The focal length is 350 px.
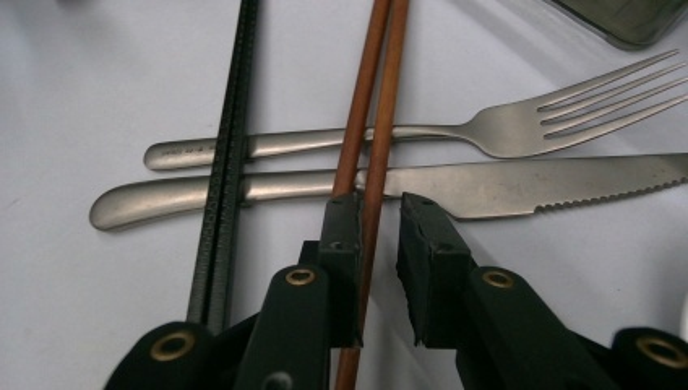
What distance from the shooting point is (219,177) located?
0.129 m

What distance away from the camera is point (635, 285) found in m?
0.106

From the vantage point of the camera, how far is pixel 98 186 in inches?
5.75

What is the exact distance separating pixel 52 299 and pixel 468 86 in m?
0.178

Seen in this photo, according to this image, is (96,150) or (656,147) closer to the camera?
(656,147)

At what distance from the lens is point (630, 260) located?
10.8 cm

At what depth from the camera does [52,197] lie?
0.147 metres

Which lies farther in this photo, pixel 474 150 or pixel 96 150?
pixel 96 150

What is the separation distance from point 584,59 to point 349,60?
0.094 meters

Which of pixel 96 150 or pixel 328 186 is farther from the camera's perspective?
pixel 96 150

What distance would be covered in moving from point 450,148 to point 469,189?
18mm

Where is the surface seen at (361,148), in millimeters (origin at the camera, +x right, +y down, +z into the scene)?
(7, -17, 129)

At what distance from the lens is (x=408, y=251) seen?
87mm

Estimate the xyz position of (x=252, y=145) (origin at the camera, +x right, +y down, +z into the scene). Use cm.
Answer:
(-3.6, -2.0, 13.9)

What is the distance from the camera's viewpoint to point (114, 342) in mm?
120

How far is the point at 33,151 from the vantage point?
0.158 m

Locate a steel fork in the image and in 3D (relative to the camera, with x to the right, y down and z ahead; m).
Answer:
(503,129), at (0.059, -0.025, 0.128)

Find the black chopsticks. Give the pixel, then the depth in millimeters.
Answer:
[231,163], 131 millimeters

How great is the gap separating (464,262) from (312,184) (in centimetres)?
6.9
